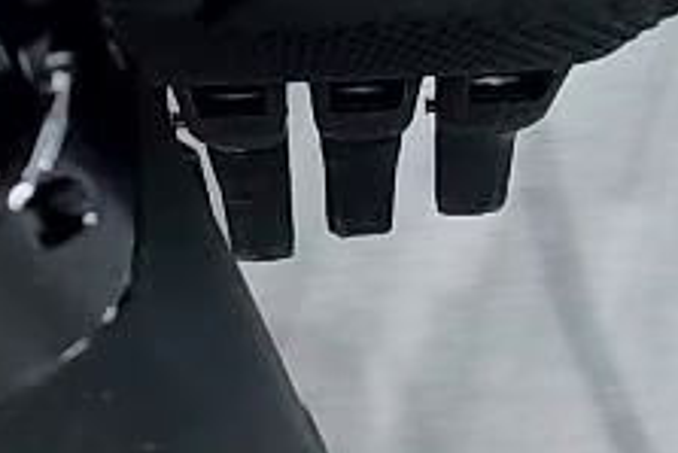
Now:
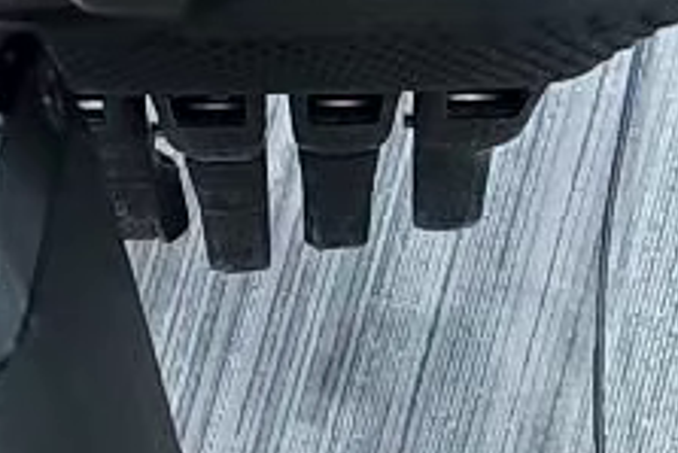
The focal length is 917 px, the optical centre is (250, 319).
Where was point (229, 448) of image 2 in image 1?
out of view
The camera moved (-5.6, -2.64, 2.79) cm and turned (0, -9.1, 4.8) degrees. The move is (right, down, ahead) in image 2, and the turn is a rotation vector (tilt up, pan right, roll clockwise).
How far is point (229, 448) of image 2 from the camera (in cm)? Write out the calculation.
Same point in image 1: out of view, so can't triangulate
Depth ~ 59.2 cm
